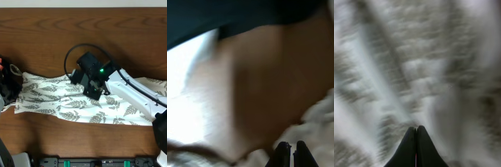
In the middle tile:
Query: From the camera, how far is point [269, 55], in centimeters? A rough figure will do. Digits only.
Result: 13
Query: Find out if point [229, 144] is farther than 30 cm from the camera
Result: No
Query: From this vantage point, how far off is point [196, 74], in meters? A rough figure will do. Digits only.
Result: 0.13
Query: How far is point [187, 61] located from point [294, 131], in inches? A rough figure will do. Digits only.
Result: 3
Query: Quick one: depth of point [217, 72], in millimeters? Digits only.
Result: 132
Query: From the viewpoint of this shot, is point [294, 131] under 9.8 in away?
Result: Yes
